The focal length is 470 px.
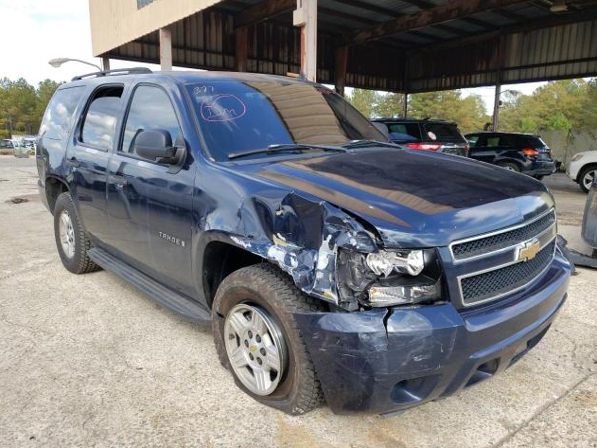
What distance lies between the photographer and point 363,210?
2018 mm

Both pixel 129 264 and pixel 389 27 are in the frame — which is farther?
pixel 389 27

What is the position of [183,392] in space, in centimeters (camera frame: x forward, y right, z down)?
(264, -65, 95)

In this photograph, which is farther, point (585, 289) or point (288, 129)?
point (585, 289)

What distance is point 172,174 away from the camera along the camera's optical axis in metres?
2.89

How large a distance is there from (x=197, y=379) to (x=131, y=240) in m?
1.18

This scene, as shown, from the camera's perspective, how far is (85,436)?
2267 millimetres

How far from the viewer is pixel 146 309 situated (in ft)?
12.7

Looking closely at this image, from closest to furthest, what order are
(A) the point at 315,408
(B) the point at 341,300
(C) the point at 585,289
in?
(B) the point at 341,300, (A) the point at 315,408, (C) the point at 585,289

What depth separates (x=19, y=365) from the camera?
9.64 feet

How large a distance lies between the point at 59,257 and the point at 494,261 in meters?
4.92

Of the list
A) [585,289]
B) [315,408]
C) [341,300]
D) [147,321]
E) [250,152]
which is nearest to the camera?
[341,300]

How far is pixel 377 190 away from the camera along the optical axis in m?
2.23

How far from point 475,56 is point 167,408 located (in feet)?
80.3

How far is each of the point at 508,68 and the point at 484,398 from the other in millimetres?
23033

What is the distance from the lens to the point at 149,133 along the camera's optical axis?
2.82 metres

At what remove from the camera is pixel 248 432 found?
7.55 feet

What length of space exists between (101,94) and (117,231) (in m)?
1.33

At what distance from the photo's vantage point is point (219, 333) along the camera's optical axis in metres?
2.66

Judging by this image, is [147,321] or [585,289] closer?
[147,321]

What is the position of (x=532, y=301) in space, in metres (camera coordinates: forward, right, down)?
(2.27, 1.14, 0.38)

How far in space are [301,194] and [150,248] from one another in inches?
57.4

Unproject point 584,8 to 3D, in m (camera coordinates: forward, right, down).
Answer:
(17.99, 11.01, -8.28)
